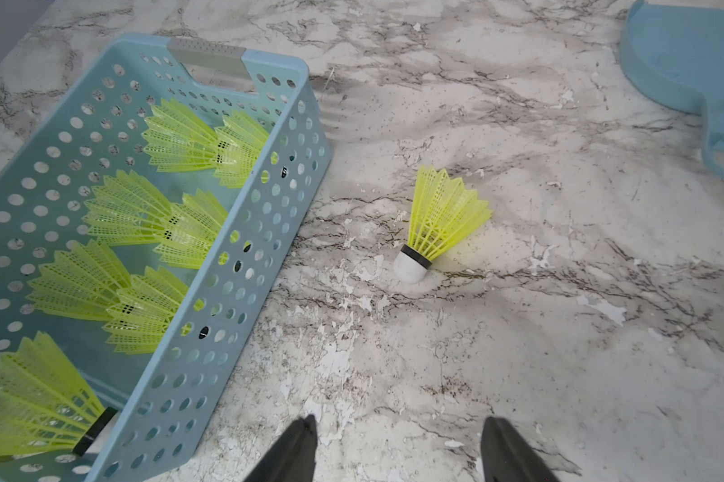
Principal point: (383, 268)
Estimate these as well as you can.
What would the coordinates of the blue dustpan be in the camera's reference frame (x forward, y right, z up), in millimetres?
(266, 288, 167)

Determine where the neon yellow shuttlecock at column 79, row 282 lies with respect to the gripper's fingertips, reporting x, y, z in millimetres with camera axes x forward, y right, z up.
(134, -236, 39)

